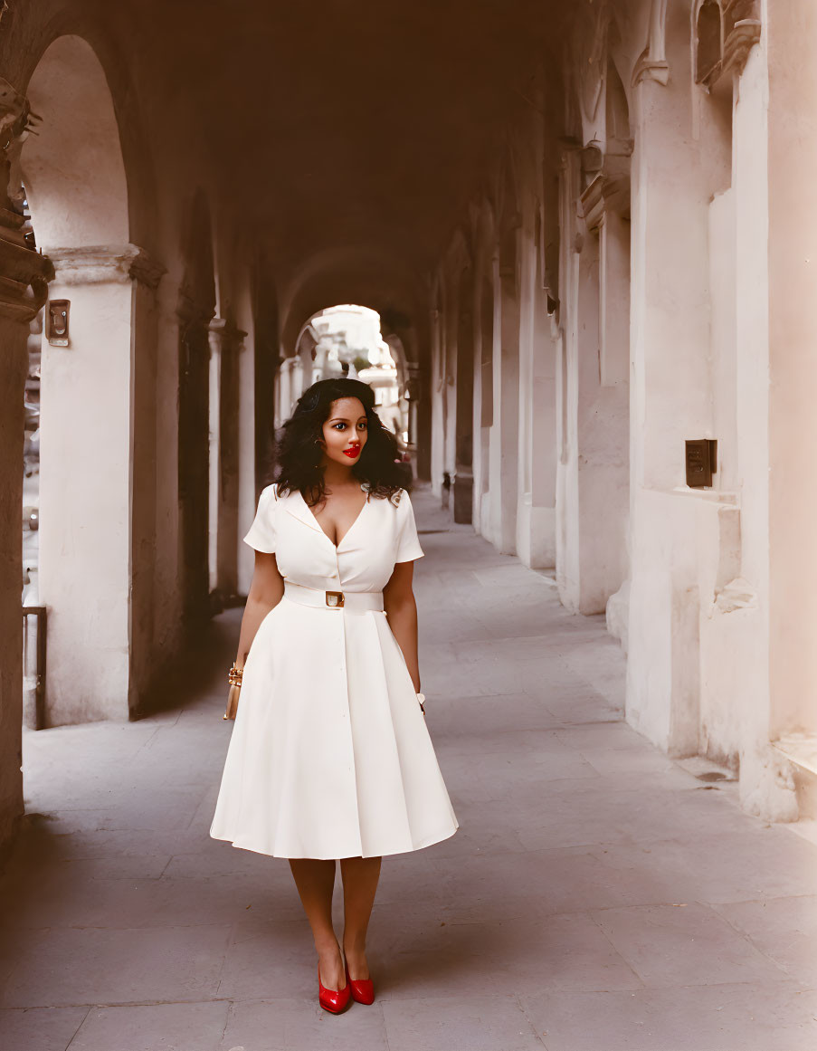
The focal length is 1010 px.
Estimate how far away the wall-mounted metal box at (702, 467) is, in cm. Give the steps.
Endpoints: (701, 439), (701, 489)
Physical span ≈ 27.8 cm
Span in pixels = 489 - 439 = 50 px
Depth = focal length · physical span / span in pixels = 1010 · 27.8 / 50 = 561.6 cm
